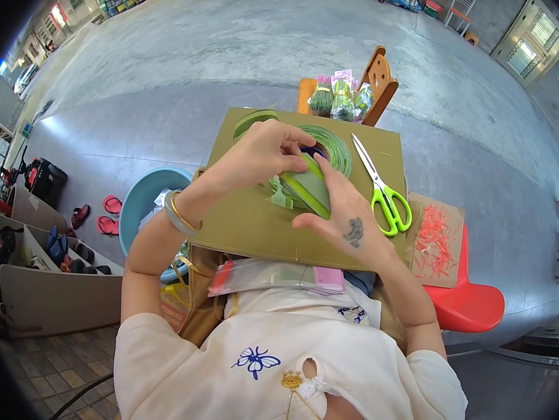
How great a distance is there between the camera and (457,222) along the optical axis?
1.851 feet

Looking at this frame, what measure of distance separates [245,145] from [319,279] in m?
0.255

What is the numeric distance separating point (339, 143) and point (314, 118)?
144 millimetres

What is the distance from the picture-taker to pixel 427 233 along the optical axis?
1.868 feet

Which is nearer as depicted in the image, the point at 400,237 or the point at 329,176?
the point at 329,176

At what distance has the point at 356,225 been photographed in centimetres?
23.6

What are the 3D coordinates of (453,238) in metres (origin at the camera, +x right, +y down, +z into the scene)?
(0.601, 0.099, 0.557)

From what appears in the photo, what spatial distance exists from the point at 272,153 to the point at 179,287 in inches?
20.59

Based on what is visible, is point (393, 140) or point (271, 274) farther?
point (393, 140)

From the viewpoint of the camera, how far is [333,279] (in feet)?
1.149

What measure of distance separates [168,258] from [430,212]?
0.718 metres

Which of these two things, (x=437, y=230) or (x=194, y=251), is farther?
(x=437, y=230)

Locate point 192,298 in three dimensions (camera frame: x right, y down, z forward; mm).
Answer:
(-167, 165, 358)

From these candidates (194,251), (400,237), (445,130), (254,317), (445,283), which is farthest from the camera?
(445,130)

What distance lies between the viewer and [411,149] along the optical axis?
101.7cm

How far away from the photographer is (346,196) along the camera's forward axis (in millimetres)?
244

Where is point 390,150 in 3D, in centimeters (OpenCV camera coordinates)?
(26.7, -14.4, 45.6)

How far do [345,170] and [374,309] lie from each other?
0.959 ft

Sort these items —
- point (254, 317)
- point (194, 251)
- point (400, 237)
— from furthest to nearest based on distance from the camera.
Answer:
point (194, 251) > point (400, 237) > point (254, 317)

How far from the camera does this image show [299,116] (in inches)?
20.32

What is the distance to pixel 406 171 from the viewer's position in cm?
98.1

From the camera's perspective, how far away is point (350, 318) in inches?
13.25

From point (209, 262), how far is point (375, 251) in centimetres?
36.4
